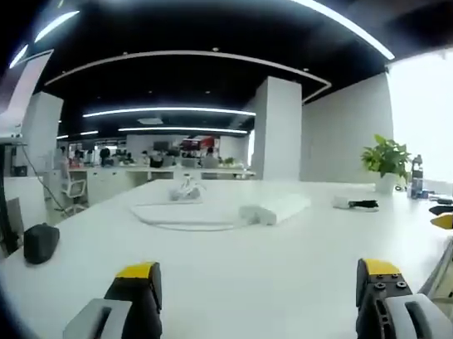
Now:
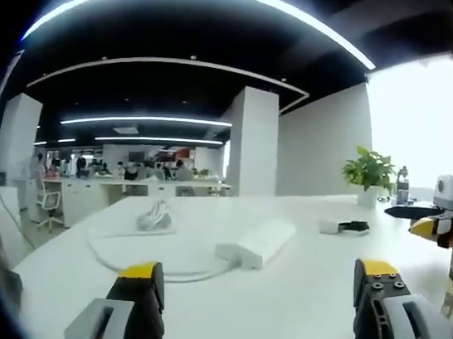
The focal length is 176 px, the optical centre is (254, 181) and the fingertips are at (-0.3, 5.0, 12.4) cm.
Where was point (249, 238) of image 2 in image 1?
[268, 203]
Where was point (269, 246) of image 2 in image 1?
[285, 211]
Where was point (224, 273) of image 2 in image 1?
[244, 227]
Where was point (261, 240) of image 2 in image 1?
[278, 205]
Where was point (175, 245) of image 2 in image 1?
[202, 210]
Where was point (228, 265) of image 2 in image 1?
[248, 221]
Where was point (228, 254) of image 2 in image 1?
[249, 214]
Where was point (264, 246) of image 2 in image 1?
[280, 210]
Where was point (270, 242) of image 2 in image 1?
[286, 207]
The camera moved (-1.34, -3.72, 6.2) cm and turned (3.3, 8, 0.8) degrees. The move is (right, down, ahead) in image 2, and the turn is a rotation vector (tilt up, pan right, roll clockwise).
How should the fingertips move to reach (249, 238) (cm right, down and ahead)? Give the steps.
Same point in image 1: (268, 203)
Lens distortion: too large to triangulate
Depth ≈ 31.2 cm
Right of the camera ≈ -0.9 cm
Down from the camera ≈ 10.6 cm
From the fingertips = (right, down, depth) - fingertips = (-0.9, 10.6, 31.2) - (-0.3, 5.0, 12.4) = (-0.6, 5.6, 18.8) cm
Is that point where the fingertips would close? no
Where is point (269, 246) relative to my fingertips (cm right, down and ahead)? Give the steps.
Same point in image 1: (285, 211)
Lens distortion: too large to triangulate
Depth ≈ 30.1 cm
Right of the camera ≈ 2.7 cm
Down from the camera ≈ 11.8 cm
From the fingertips = (right, down, depth) - fingertips = (2.7, 11.8, 30.1) - (-0.3, 5.0, 12.4) = (3.0, 6.8, 17.7) cm
Is that point where the fingertips would close? no
